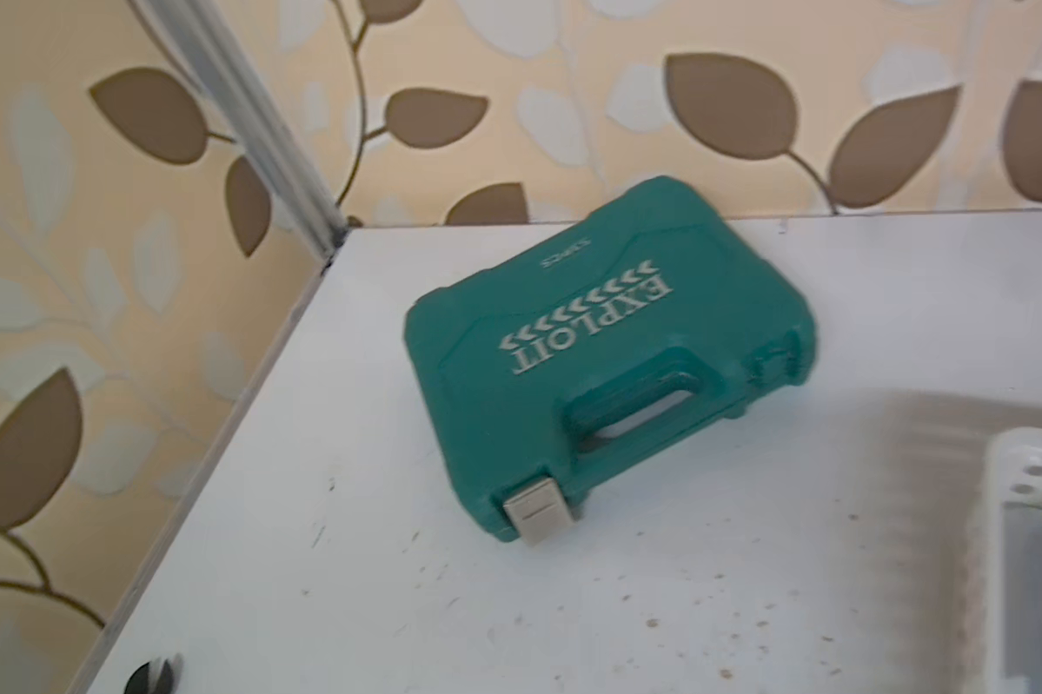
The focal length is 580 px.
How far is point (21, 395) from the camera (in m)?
0.41
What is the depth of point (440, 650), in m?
0.35
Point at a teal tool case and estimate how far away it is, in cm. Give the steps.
Pixel: (640, 308)
Edge pixels: (436, 434), (765, 260)
Size in the image = √((765 - 436)² + (434 - 260)²) = 372 px
Real size ≈ 23.8 cm
Depth = focal length · real size / size in the image = 580 · 23.8 / 372 = 37.1 cm
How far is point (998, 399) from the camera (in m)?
0.35
